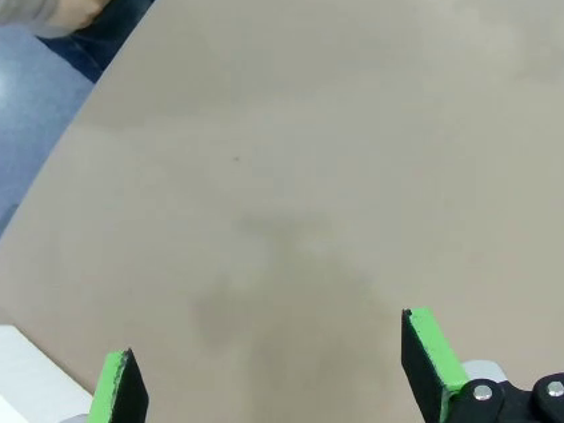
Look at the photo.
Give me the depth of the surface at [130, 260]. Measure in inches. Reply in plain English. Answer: Looking through the camera, the surface at [130, 260] is about 18.5 in away.
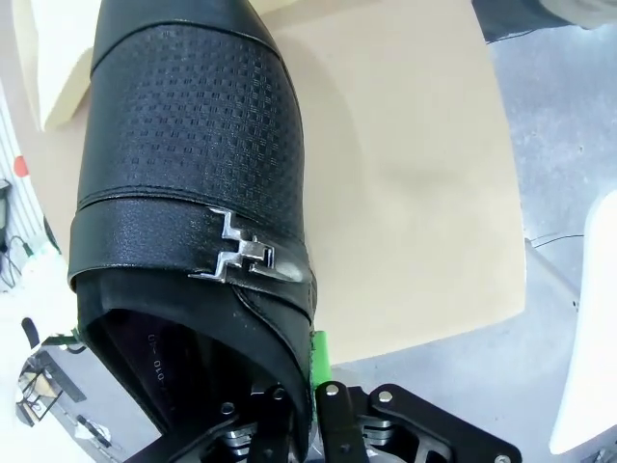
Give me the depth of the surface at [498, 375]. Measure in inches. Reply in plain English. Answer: Looking through the camera, the surface at [498, 375] is about 58.1 in away.
